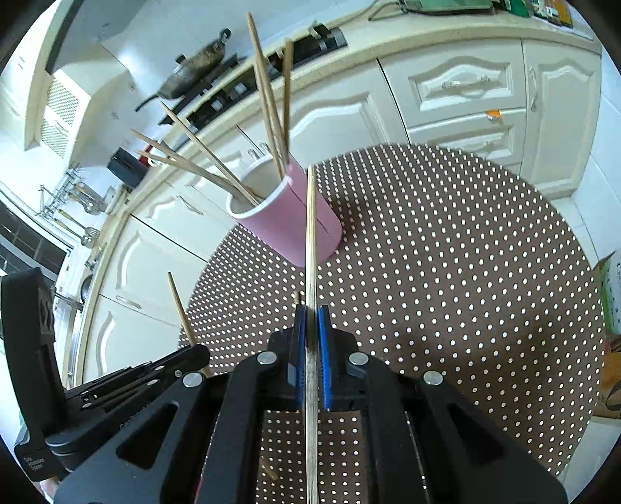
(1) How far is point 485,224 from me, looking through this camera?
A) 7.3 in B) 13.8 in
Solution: A
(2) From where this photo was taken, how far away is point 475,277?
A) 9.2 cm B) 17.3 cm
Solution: B
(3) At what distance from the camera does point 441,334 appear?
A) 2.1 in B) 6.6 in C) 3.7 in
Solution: B
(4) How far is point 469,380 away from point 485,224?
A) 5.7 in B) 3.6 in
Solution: A
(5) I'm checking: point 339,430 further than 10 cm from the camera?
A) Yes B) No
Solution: A
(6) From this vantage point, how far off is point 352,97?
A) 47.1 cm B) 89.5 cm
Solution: A
